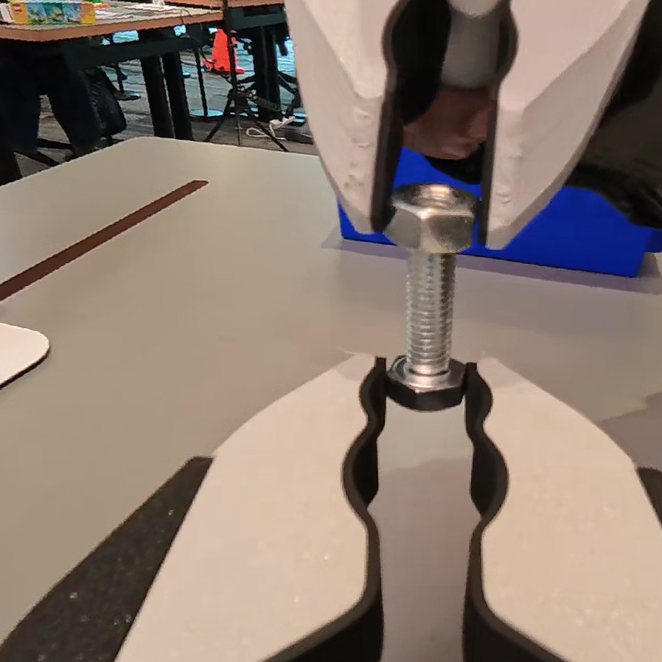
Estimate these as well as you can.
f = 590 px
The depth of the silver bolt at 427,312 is 12 centimeters.
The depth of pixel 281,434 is 10 centimeters.
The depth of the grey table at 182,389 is 36 centimeters.
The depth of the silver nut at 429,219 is 11 centimeters.
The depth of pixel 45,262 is 52 centimeters.
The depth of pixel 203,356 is 39 centimeters.
